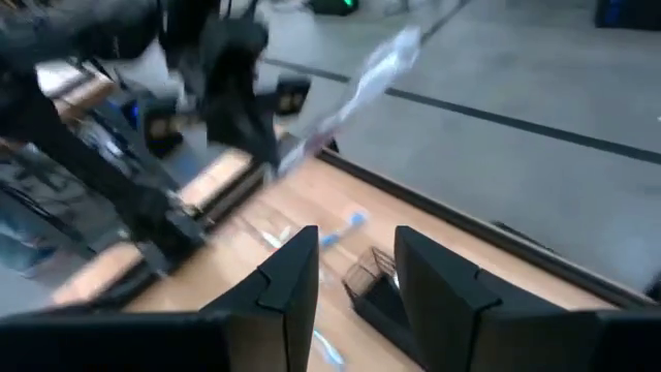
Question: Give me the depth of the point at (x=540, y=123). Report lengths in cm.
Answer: 181.6 centimeters

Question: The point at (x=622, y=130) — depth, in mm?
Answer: 1645 millimeters

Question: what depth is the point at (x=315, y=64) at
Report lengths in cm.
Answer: 292.3 centimeters

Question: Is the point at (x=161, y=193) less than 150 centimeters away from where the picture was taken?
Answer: yes

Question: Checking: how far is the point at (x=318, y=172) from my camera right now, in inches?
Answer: 30.7 inches

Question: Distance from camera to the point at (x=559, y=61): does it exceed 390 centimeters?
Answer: no

